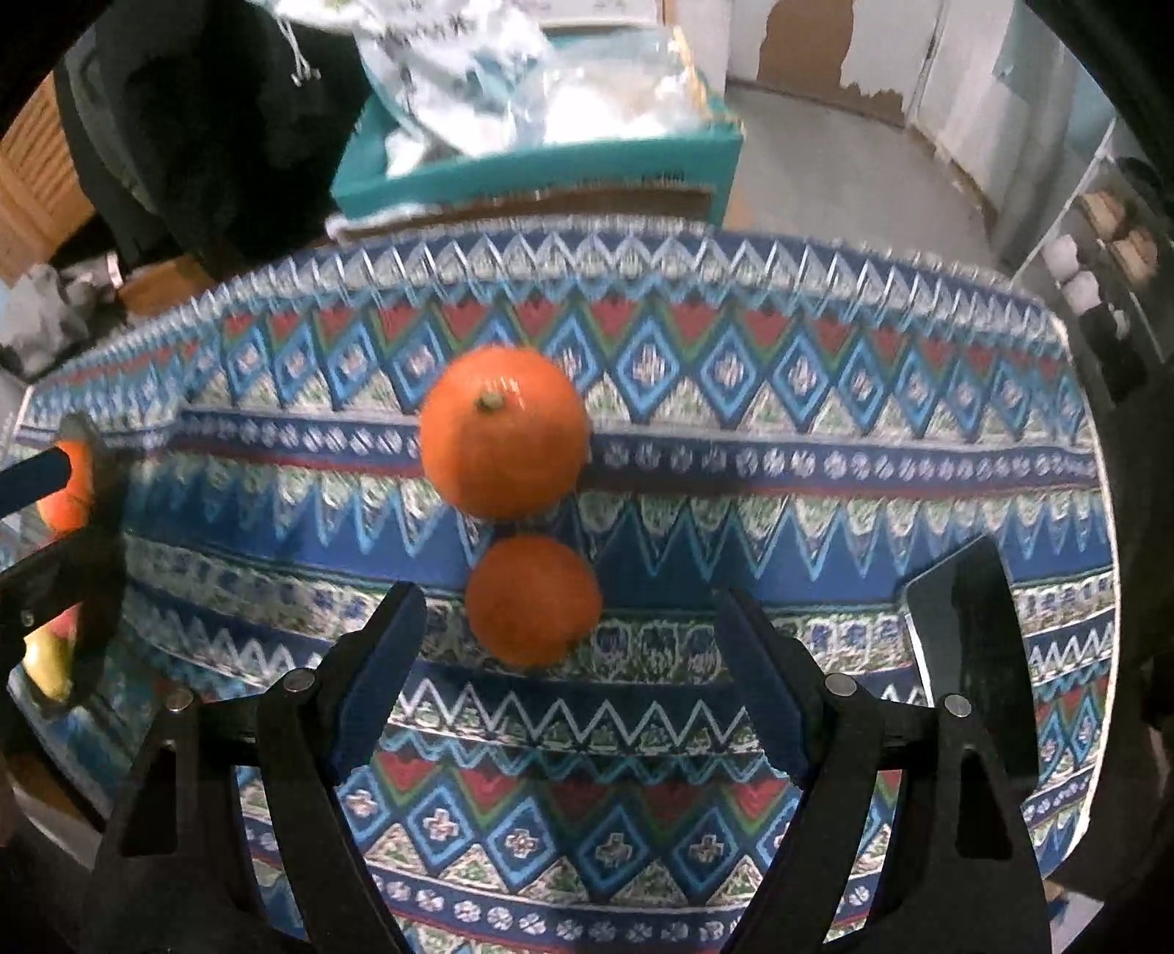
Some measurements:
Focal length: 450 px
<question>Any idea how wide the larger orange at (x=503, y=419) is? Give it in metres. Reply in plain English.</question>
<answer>Probably around 0.059 metres.</answer>
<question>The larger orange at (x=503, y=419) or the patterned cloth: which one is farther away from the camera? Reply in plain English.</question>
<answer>The patterned cloth is more distant.</answer>
